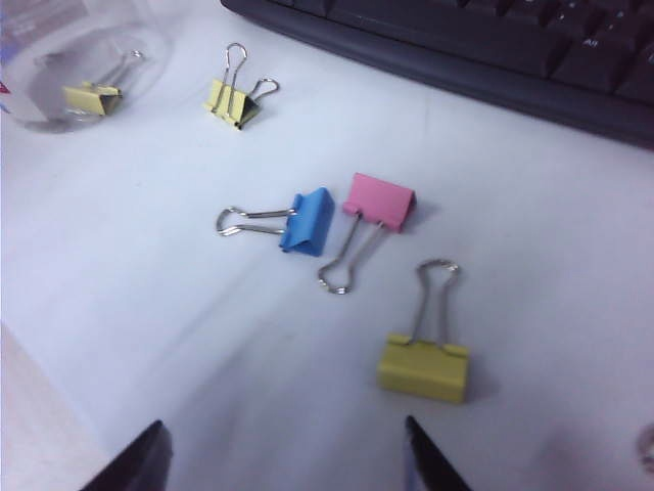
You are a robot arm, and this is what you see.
- Sweeping the blue clip at pixel x=310, y=215 farther from the yellow clip at pixel x=92, y=97: fingers go on which side of the blue clip at pixel x=310, y=215, left or right, in the camera view?
A) left
B) right
- A) left
- If a printed copy of the photo were rotated by 180 degrees twice, where would the keyboard at pixel x=570, y=61 be, right or left?
A) left
B) right
- B) right
- Would cropping away the left half of the photo leave the part of the keyboard at pixel x=570, y=61 in it?
A) no
B) yes
- B) yes
- If paper is unrolled rightward across the image from beyond both, which of the yellow clip at pixel x=92, y=97 or the blue clip at pixel x=310, y=215 vanishes under it second?
A) the yellow clip
B) the blue clip
- B) the blue clip
